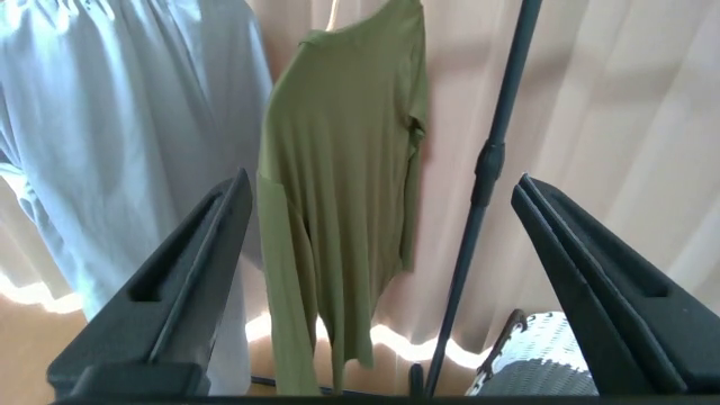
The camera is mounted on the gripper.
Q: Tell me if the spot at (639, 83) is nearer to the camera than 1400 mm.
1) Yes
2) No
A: 1
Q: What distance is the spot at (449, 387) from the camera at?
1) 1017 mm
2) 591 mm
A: 1
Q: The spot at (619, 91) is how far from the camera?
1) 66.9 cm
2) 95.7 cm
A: 1
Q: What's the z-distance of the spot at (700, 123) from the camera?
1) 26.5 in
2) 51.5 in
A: 1
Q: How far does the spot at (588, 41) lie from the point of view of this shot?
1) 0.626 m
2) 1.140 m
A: 1
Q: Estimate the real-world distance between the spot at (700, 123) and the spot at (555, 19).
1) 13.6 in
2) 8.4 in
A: 1
